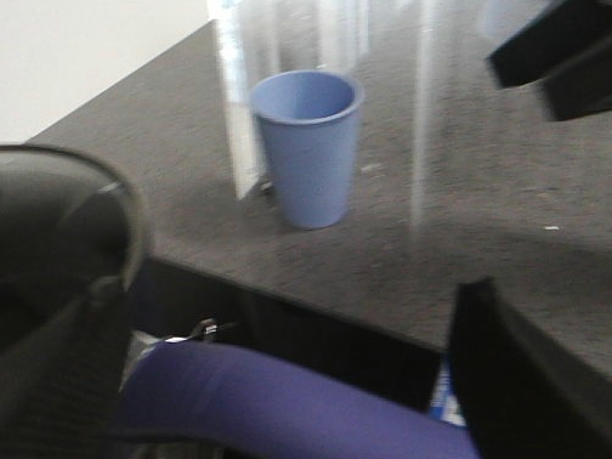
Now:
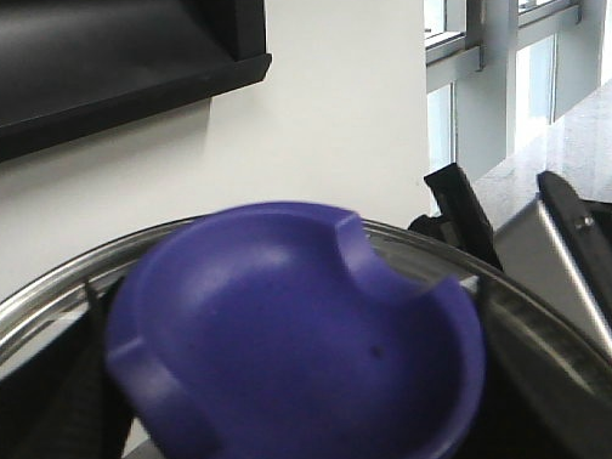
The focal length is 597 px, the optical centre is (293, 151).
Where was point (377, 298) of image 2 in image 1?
moved
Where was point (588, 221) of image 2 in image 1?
out of view
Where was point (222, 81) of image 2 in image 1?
out of view
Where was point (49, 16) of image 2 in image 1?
out of view
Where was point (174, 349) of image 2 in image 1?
moved
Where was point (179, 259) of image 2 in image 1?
moved
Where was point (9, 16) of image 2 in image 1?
out of view
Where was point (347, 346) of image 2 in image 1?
out of view
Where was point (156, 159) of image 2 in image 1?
out of view
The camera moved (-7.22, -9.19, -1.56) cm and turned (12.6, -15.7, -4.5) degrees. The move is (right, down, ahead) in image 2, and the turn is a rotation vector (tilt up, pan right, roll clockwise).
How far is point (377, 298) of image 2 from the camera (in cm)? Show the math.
Same point in image 1: it moved, so can't triangulate
Depth by eye: about 10.6 cm
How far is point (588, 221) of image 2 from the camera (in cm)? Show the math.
Same point in image 1: out of view, so can't triangulate
Depth by eye: about 21.1 cm
